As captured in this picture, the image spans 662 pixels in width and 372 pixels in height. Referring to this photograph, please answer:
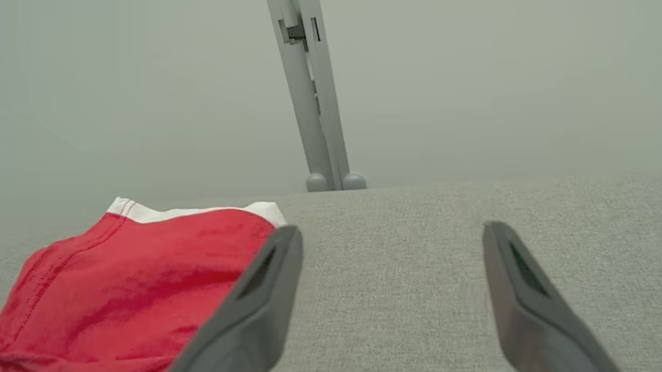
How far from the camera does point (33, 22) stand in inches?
30.99

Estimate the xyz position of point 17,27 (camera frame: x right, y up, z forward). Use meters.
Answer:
(-0.517, 0.263, 0.796)

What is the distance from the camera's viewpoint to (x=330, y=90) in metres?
0.73

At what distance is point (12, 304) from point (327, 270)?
0.21 metres

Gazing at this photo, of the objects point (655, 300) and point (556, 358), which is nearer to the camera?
point (556, 358)

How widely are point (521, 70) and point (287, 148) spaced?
0.40 metres

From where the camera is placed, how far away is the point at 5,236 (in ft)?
1.74

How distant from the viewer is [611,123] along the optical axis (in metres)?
0.66

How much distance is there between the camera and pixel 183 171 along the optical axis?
0.88 meters

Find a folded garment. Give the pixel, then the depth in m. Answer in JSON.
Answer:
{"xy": [117, 313], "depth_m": 0.308}

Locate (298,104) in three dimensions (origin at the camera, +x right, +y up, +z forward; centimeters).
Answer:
(-5.2, 13.4, 76.7)

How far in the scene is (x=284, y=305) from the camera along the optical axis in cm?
9.1

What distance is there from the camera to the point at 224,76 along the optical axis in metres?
0.77

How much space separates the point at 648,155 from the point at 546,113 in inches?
7.08

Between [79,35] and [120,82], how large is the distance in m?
0.09

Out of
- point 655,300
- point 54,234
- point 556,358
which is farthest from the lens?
point 54,234

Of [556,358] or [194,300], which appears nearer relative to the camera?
[556,358]

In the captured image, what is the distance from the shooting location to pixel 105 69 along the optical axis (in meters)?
0.80
